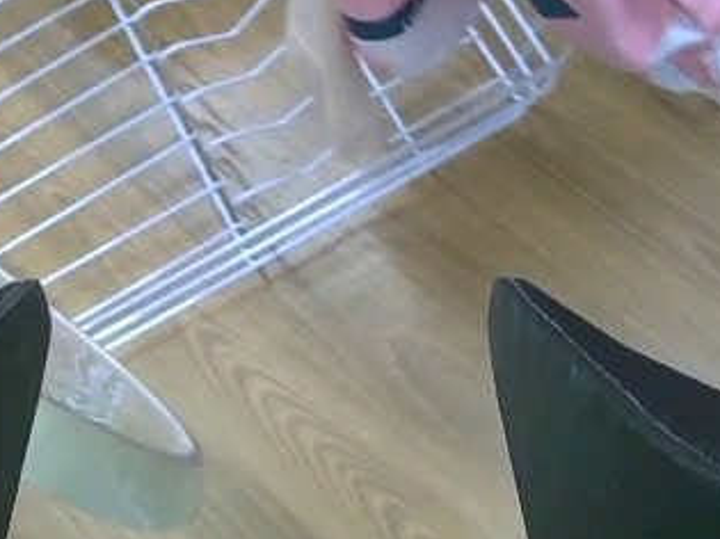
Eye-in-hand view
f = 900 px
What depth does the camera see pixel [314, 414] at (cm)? About 49.1 centimetres from the camera.
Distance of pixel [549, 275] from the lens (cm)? Somewhere near 48.9 centimetres.
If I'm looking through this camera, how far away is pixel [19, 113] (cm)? Around 54.5 centimetres.
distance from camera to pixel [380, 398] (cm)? Roughly 48.8 centimetres from the viewpoint.
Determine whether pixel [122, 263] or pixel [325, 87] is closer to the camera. Pixel [325, 87] is closer.
